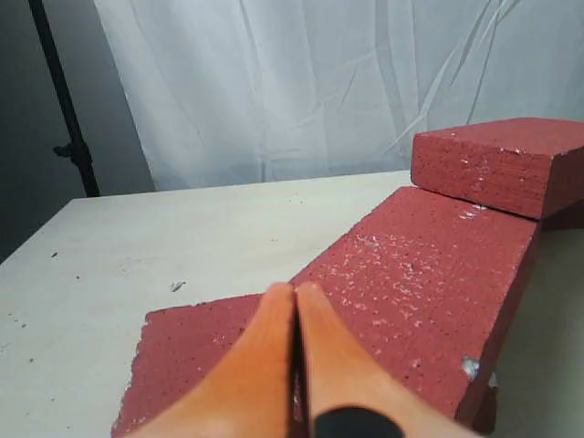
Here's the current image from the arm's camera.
Relative to the gripper, the tilted brick at [424, 284] is on the right.
Along the camera's viewing axis, the tilted brick at [424, 284] is 28cm out.
